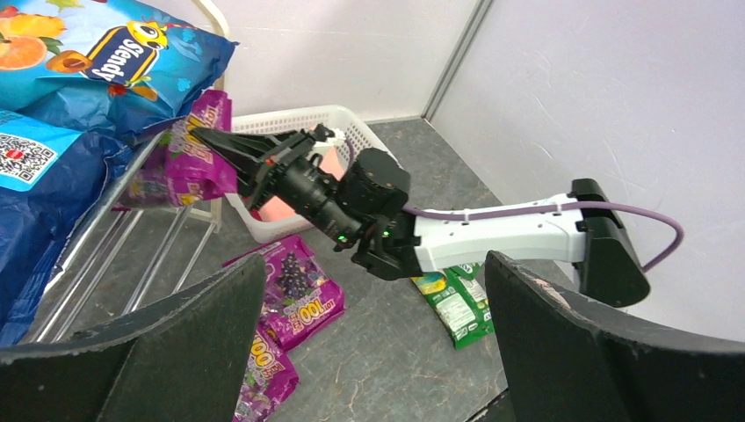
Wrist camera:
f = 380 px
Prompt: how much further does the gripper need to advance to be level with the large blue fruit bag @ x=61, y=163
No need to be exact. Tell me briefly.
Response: Something like 3 inches.

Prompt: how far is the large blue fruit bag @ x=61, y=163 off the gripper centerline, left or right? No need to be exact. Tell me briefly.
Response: Probably 7 inches left.

